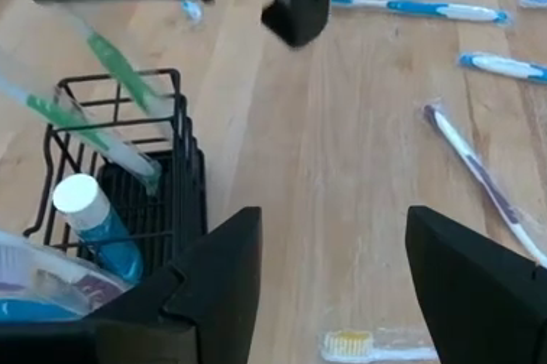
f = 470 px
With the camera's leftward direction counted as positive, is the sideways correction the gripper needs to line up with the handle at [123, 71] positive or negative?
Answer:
positive
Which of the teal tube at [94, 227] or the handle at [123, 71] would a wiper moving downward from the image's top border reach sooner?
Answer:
the handle
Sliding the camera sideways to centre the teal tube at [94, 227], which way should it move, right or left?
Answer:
left
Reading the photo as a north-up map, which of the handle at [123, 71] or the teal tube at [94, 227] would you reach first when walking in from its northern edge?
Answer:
the handle
